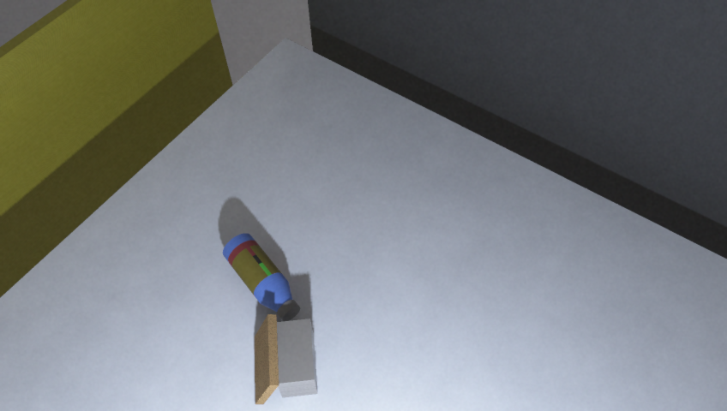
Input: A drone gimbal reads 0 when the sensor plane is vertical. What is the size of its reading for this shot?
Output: ~57 deg
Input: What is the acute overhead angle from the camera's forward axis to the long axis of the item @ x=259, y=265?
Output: ~38 deg
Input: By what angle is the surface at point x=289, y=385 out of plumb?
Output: ~2 deg
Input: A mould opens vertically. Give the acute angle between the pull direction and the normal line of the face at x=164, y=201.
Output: ~0 deg
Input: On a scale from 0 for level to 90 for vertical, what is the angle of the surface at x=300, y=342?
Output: ~0 deg
